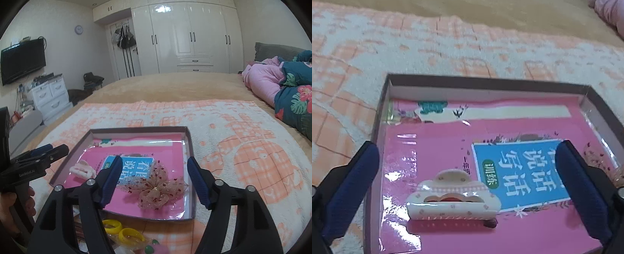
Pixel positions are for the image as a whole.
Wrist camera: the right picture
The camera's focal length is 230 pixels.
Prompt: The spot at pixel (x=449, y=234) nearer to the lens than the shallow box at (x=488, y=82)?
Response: yes

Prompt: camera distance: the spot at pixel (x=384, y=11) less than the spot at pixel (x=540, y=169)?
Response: no

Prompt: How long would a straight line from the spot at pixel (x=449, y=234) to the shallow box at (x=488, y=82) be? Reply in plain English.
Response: Straight-line distance, the spot at pixel (x=449, y=234) to the shallow box at (x=488, y=82): 189 mm.

